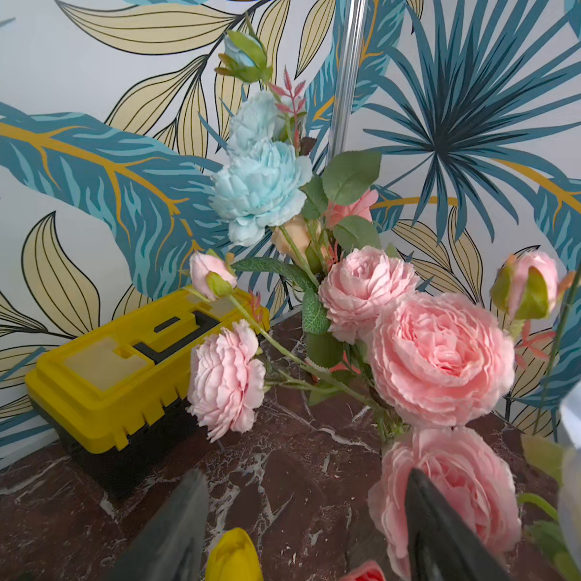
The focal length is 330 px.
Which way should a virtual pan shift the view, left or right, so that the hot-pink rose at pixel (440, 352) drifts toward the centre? right
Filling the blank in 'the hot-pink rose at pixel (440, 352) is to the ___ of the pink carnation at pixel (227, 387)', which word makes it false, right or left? left
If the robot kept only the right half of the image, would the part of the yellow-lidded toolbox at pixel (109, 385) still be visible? no
